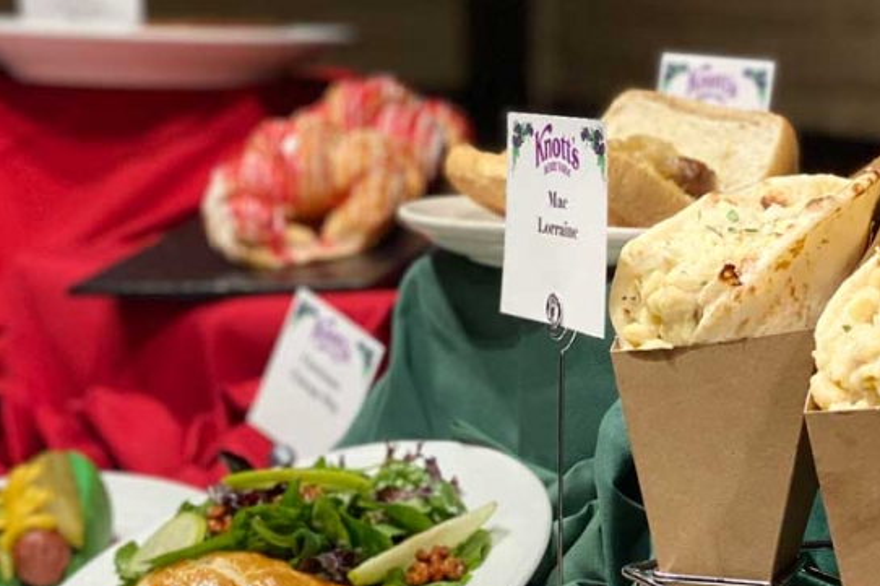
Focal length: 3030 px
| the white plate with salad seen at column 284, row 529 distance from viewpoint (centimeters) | 137.4 |
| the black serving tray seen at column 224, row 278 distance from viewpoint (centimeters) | 178.7 |
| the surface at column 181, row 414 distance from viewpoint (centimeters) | 182.6 |
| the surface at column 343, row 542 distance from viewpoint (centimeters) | 136.0 |
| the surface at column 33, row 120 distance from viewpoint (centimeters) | 211.4 |
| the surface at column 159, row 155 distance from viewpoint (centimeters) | 208.8 |
